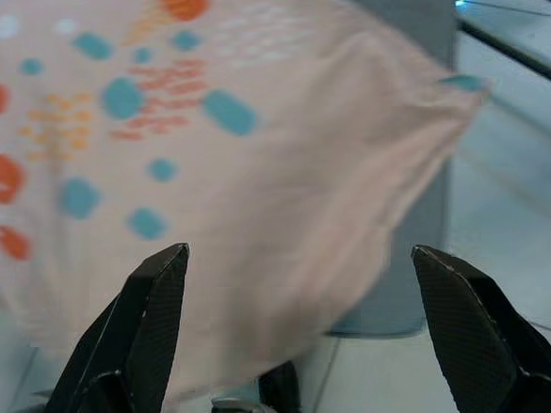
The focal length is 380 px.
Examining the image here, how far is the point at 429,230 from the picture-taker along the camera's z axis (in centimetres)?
32.2

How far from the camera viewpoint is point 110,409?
69mm

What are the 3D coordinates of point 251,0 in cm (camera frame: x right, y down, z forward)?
(-1.6, -13.3, 24.4)

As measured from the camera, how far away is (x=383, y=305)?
310 millimetres

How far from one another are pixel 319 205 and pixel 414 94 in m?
0.102

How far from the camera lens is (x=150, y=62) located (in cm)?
24.3

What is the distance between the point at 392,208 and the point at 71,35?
24.7 cm

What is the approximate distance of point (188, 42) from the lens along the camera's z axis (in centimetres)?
24.5

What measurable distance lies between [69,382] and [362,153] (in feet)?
0.748

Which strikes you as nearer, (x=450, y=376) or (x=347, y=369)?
(x=450, y=376)

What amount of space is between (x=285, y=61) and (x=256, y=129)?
49 mm

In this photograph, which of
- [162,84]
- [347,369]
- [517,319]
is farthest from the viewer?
[347,369]

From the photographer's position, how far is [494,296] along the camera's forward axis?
82 mm

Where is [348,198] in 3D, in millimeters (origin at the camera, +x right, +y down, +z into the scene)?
(51, -5, 263)

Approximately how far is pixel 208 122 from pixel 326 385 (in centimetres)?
54.5

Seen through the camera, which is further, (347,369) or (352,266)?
(347,369)

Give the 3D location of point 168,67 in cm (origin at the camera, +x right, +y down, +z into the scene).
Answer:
(-6.9, -9.0, 24.2)

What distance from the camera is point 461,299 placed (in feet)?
0.283

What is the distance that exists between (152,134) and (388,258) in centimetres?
20.8

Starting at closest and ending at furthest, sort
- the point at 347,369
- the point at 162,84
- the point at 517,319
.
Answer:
the point at 517,319 → the point at 162,84 → the point at 347,369

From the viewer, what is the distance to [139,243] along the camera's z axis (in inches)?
8.72

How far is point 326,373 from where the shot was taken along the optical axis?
0.635 metres
